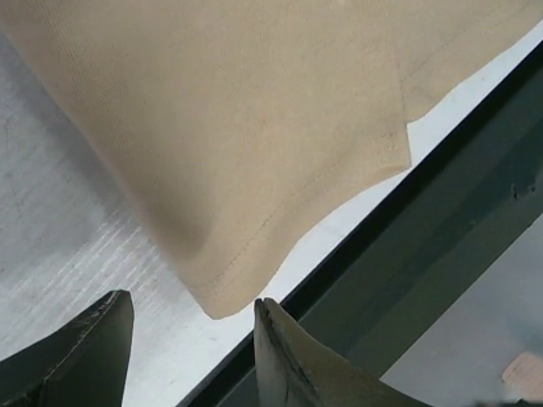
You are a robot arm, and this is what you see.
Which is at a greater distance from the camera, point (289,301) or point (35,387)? Point (289,301) is deeper.
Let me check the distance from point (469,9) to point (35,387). About 8.0 inches apart.
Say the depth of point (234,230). About 7.3 inches.
